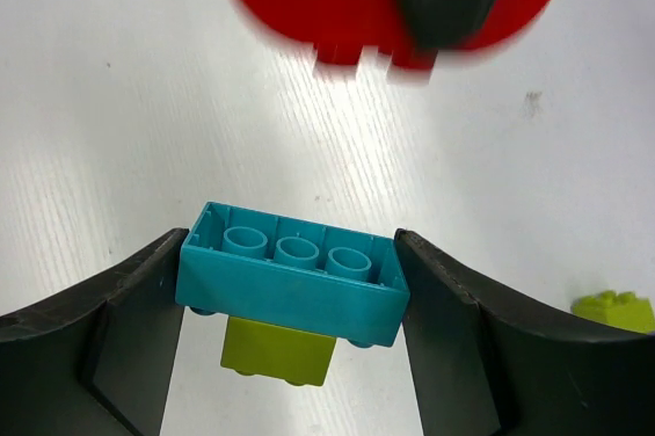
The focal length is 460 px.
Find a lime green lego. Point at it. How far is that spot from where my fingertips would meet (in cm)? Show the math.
Where the fingertips would meet: at (290, 239), depth ≈ 14.9 cm
Lime green lego: at (277, 351), depth ≈ 13.2 cm
Forward = object depth - fingertip depth = 13.2 - 14.9 = -1.7 cm
Right of the fingertips ≈ -0.4 cm
Down from the fingertips ≈ 3.0 cm
Total distance = √(forward² + right² + down²) = √((-1.7)² + (-0.4)² + 3.0²) = 3.5 cm
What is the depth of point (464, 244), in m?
0.310
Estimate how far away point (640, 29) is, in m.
0.354
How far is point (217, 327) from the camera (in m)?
0.288
